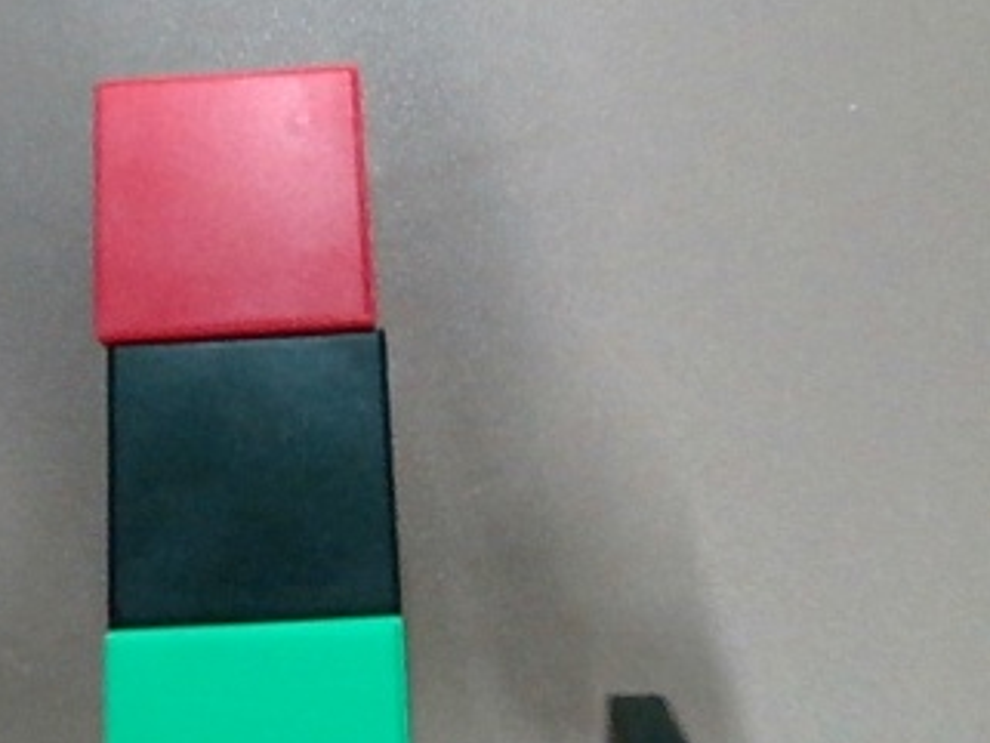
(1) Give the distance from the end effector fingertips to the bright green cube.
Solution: Roughly 1.5 inches.
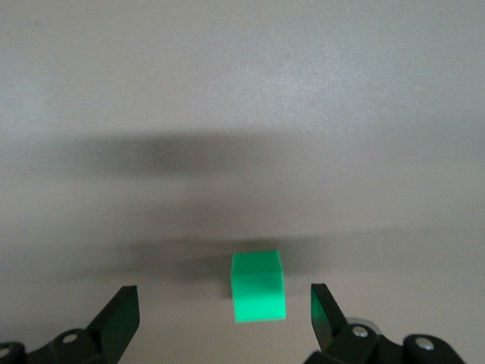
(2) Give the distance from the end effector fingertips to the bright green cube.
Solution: Roughly 1.6 inches.
